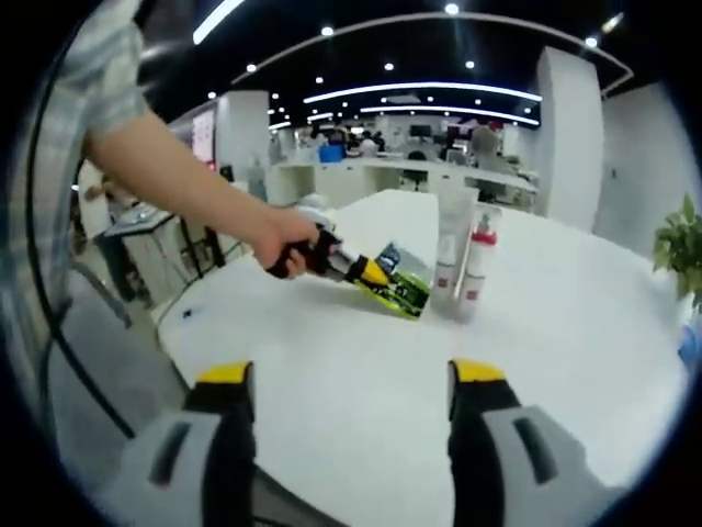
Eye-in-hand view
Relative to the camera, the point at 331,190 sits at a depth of 295.6 cm.
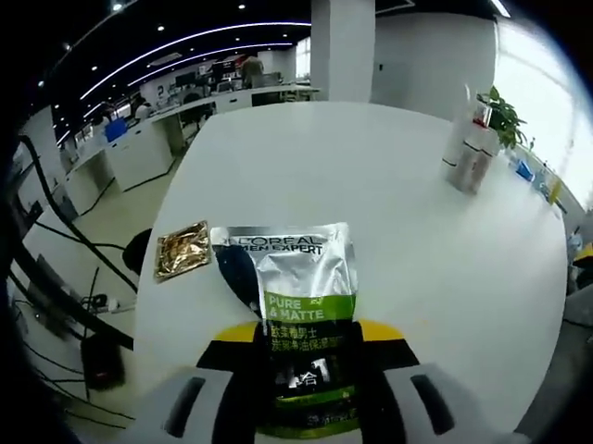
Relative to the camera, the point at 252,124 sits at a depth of 48.6 cm.
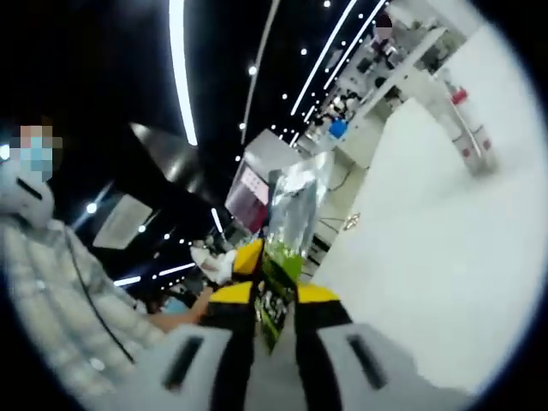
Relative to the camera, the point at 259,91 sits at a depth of 353.6 cm.
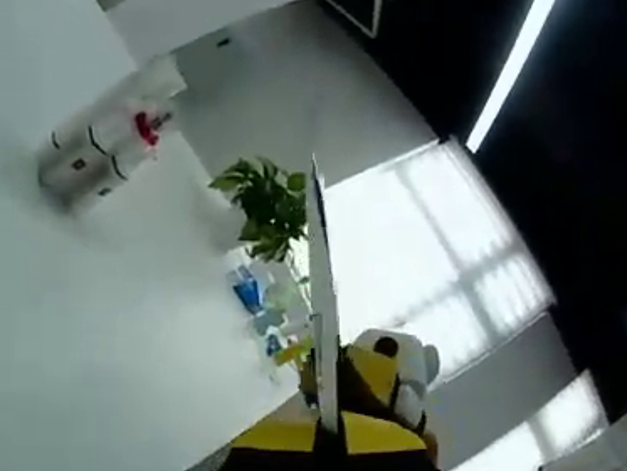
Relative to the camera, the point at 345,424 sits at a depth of 9.7 cm.
